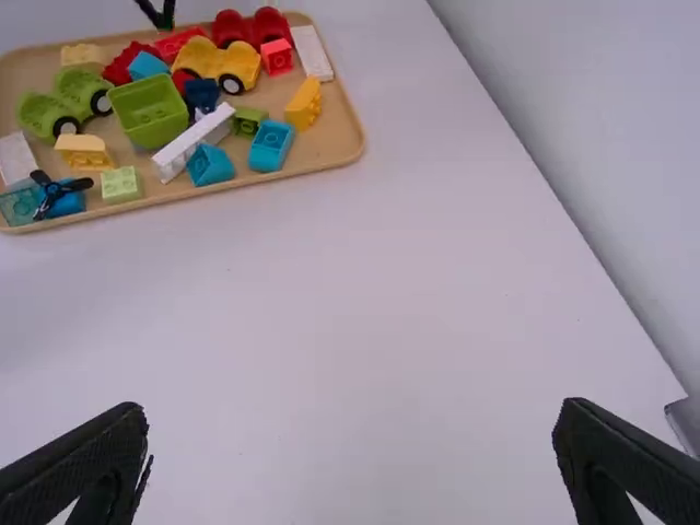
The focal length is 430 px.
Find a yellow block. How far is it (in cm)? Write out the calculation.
Location: (302, 112)
Endpoints: (293, 124), (320, 86)
Size in the image = √((320 - 293)² + (124 - 86)²) = 47 px
Actual size ≈ 5.2 cm
Distance = focal length · actual size / size in the image = 430 · 5.2 / 47 = 47.6 cm
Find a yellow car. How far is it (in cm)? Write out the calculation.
Location: (234, 66)
Endpoints: (182, 47), (257, 75)
Size in the image = √((257 - 182)² + (75 - 47)²) = 80 px
Actual size ≈ 9.6 cm
Distance = focal length · actual size / size in the image = 430 · 9.6 / 80 = 51.6 cm
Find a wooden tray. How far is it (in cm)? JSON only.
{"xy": [334, 142], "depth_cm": 47.2}
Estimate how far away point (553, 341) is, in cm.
38.1
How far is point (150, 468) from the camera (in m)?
0.315
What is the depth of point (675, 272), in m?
0.375
